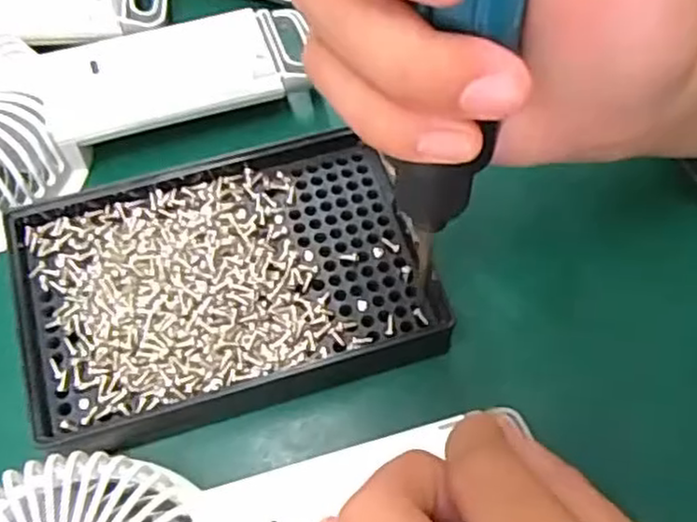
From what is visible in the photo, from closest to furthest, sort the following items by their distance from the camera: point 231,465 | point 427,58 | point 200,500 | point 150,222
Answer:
point 427,58 → point 200,500 → point 231,465 → point 150,222

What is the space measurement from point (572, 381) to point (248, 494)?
0.388 feet

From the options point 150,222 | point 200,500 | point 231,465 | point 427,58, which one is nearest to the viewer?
point 427,58

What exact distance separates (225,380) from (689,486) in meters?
0.155

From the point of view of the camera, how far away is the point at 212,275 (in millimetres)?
237

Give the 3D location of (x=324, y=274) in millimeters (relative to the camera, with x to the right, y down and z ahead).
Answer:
(-8, 5, 249)

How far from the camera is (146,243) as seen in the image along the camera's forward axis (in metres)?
0.246

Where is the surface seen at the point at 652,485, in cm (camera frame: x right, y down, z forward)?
(10.0, 7.4, 22.9)

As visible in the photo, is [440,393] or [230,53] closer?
[440,393]

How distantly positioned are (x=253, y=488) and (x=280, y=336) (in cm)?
5.2

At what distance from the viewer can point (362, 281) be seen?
0.249 m

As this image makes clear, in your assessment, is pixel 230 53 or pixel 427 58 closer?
pixel 427 58

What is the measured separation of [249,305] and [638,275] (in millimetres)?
145

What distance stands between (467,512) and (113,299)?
139 mm

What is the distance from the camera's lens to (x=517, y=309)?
10.14 inches

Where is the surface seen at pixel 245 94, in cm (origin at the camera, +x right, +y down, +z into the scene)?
(-4.0, -6.4, 28.0)

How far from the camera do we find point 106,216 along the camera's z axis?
10.13 inches

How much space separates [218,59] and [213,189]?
0.054m

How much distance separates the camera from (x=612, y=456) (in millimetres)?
232

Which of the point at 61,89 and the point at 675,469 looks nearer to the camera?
the point at 675,469

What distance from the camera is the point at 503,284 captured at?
0.262 metres

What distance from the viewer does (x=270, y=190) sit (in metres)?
0.266

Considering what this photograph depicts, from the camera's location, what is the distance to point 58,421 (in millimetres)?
222
